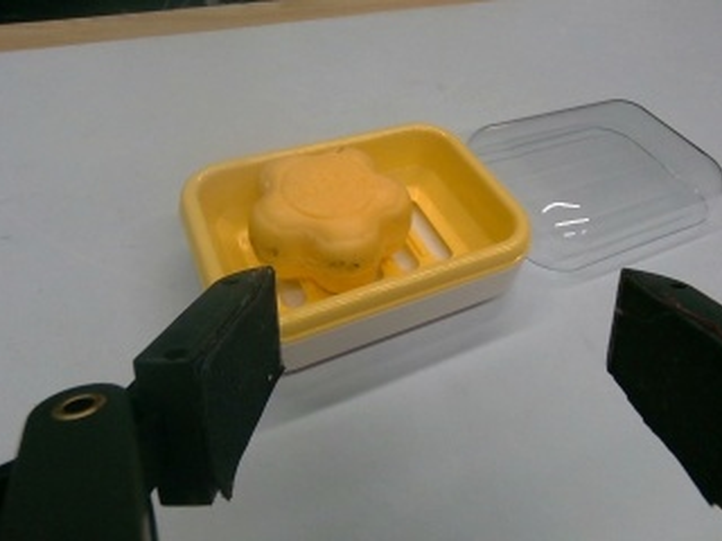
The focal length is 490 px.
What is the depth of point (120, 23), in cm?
38.1
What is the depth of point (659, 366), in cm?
8.3
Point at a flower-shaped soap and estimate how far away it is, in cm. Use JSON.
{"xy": [328, 224], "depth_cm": 17.7}
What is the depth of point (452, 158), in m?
0.234
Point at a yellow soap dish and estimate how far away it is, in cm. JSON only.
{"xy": [452, 269], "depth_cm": 18.2}
